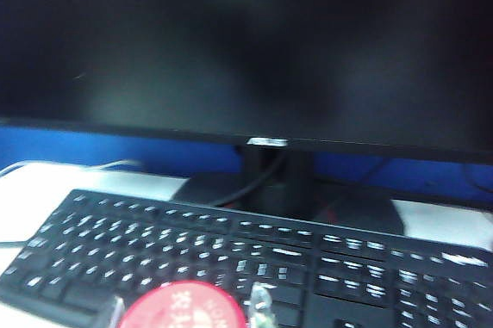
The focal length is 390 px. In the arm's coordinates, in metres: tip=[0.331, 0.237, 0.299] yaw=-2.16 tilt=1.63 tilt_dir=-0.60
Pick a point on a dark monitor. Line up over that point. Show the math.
Dark monitor: at (217, 40)
Spot straight below the gripper: (185, 302)
Gap right in the picture: about 0.001 m
Gap up in the picture: about 0.234 m
Picture right, in the arm's axes = (cos(yaw), sin(yaw)) = (cos(-2.16), sin(-2.16)) = (-0.556, -0.831)
Picture up, in the arm's axes = (-sin(yaw), cos(yaw)) = (0.831, -0.556)
Move = gap right * picture right + gap up * picture up = 0.001 * (-0.556, -0.831) + 0.234 * (0.831, -0.556) = (0.194, -0.131) m
Target = tip + move = (0.331, 0.237) + (0.194, -0.131) = (0.525, 0.106) m
Distance to move = sqrt(0.194^2 + (-0.131)^2) = 0.234 m
Lined up before moving (within 0.02 m)? 0.234 >= 0.02, so no
